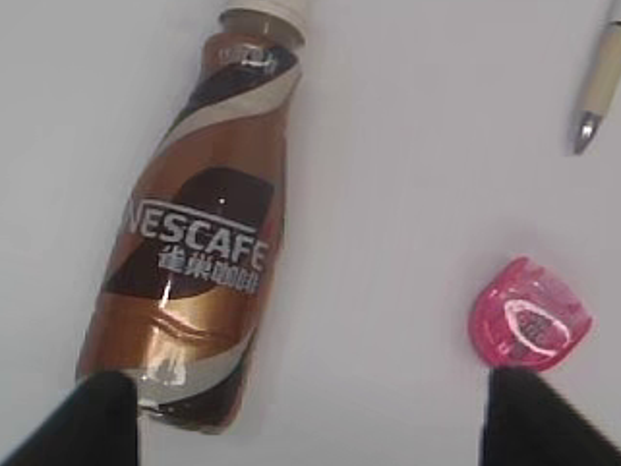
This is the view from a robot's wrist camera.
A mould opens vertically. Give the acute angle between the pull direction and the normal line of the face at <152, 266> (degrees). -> 18
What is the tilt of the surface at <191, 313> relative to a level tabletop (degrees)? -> 11
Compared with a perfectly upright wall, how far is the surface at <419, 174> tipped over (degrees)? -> 90
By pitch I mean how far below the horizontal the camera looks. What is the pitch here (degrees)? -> 82
